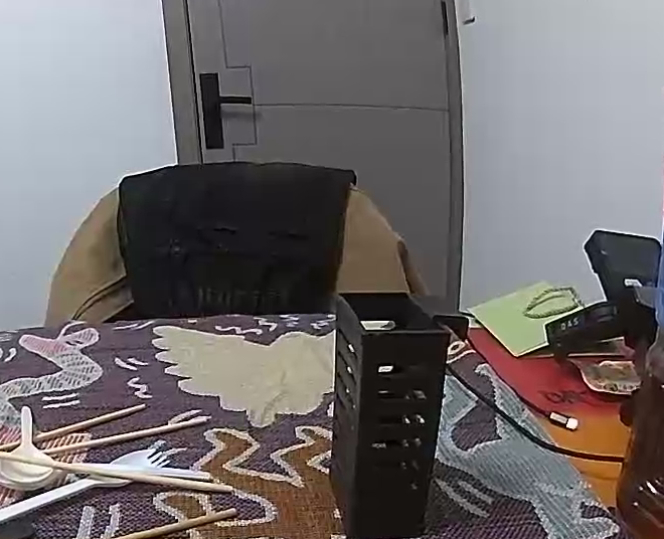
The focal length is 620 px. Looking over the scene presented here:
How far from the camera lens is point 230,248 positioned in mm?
781

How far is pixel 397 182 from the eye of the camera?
1974 mm

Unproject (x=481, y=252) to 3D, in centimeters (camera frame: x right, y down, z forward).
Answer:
(46.5, -6.9, 189.4)

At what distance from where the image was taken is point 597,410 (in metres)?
0.528

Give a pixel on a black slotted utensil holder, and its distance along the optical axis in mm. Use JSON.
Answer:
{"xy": [385, 415], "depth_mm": 313}

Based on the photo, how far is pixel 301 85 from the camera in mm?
1856

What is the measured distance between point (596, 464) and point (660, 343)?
0.137 meters

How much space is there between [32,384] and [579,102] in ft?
3.951

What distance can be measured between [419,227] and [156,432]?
5.458ft

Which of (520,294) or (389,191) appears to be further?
(389,191)

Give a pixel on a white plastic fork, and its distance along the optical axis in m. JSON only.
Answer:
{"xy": [47, 499], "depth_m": 0.329}

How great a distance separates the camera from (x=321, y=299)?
788mm

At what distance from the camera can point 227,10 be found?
5.796ft

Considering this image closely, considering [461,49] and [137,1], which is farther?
[461,49]

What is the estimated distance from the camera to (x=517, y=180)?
5.254 ft

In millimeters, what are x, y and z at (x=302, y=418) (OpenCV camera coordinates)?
(-22, 114, 468)

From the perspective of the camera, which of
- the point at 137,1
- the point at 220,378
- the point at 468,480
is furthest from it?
the point at 137,1

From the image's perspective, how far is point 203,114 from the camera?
182.1cm

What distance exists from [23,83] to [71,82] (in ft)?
0.500
